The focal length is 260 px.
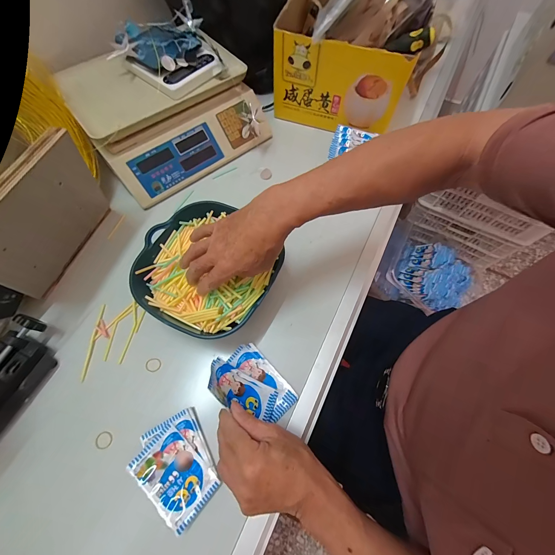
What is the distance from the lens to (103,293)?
1.520 ft

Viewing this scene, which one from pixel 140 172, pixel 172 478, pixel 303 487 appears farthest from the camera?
pixel 140 172

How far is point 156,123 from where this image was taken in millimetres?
496

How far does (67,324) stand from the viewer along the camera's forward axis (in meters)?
0.43

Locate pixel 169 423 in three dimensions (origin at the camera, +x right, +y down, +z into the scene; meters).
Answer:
(-0.152, 0.204, 0.366)

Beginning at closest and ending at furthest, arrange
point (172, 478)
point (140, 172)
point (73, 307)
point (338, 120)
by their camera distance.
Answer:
point (172, 478) → point (73, 307) → point (140, 172) → point (338, 120)

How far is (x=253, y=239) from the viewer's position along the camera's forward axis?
29.5 centimetres

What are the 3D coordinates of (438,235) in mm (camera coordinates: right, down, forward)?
(682, -179, 1102)

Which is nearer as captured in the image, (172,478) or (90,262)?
(172,478)

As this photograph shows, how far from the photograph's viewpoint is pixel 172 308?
38.1cm

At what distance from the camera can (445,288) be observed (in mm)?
1048

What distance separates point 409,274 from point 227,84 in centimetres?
90.2

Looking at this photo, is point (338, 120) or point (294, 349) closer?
point (294, 349)

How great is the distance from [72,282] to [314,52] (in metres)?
0.61

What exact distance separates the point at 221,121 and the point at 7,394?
58.9cm

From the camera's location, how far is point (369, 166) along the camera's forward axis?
0.27 metres

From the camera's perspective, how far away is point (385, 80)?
1.614 ft

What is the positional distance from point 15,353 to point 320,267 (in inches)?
19.07

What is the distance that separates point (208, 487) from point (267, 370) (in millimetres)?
160

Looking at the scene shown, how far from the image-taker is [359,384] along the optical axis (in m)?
0.49

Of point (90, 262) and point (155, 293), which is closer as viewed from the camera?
point (155, 293)

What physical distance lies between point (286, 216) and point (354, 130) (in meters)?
0.44

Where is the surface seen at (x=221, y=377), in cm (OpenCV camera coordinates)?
(-7.6, 13.6, 35.7)
